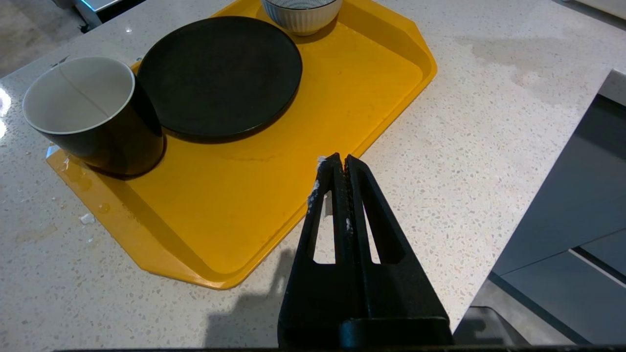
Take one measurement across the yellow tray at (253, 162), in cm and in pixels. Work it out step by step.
Actual span ≈ 41.4 cm
Edge pixels: (112, 236), (436, 66)
Span in pixels = √((436 - 112)² + (236 - 66)²) = 366 px
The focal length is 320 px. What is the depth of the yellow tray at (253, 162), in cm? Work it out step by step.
Distance = focal length · actual span / span in pixels = 320 · 41.4 / 366 = 36.2 cm
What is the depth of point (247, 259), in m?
0.30
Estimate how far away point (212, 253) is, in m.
0.31
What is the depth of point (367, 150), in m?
0.37
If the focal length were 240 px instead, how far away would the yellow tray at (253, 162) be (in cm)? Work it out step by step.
Distance = focal length · actual span / span in pixels = 240 · 41.4 / 366 = 27.1 cm
